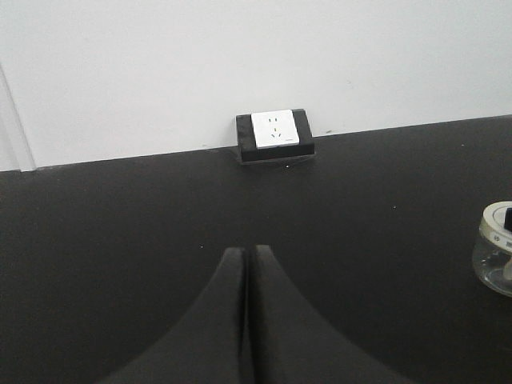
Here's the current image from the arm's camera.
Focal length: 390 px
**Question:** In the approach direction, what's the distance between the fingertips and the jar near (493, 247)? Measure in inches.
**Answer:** 9.6 in

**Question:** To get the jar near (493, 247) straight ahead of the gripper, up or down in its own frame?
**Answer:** down

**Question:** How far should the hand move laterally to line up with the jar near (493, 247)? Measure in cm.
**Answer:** 25.8 cm right

